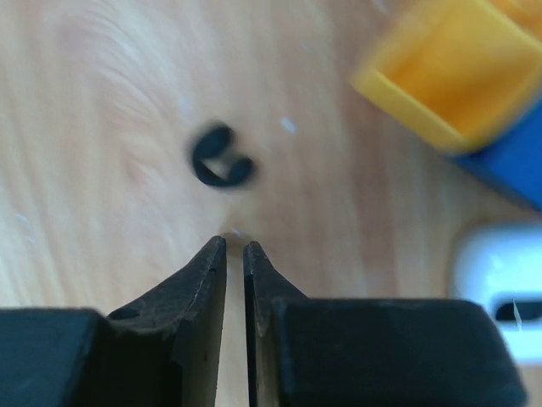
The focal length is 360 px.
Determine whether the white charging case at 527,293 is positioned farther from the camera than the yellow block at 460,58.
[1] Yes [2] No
[1] Yes
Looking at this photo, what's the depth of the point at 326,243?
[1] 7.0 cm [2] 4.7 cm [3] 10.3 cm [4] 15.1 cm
[4] 15.1 cm
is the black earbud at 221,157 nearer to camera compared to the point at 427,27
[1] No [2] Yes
[1] No
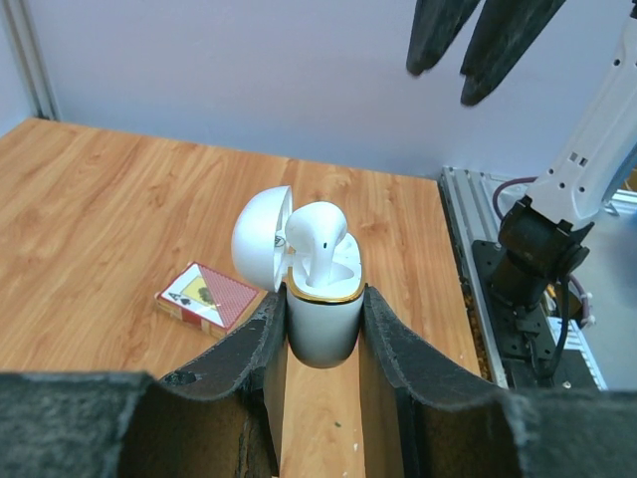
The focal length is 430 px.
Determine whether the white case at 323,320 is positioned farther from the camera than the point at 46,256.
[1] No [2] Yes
[1] No
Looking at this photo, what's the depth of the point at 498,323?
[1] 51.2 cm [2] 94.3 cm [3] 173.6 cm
[1] 51.2 cm
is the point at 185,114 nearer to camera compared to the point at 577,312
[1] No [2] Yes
[1] No
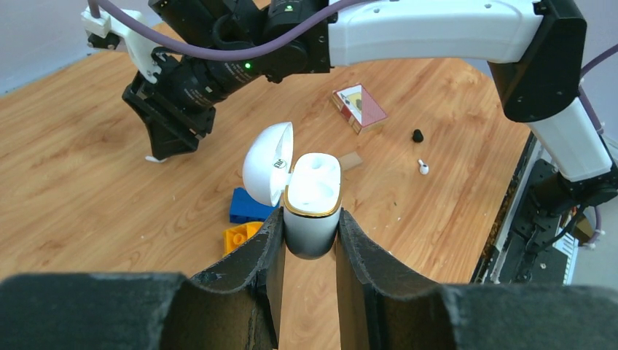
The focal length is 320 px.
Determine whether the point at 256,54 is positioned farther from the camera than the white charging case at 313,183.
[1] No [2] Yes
[2] Yes
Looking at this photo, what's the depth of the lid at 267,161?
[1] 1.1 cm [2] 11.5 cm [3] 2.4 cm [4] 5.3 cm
[2] 11.5 cm
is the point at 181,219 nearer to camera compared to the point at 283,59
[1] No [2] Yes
[1] No
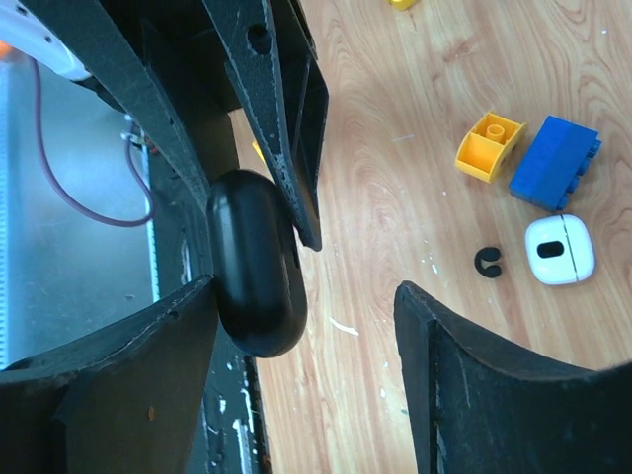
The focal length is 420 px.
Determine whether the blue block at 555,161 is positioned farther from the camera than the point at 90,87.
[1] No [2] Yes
[1] No
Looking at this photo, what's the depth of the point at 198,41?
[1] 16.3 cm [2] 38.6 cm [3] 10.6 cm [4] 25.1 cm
[1] 16.3 cm
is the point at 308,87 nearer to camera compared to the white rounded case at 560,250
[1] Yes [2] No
[1] Yes
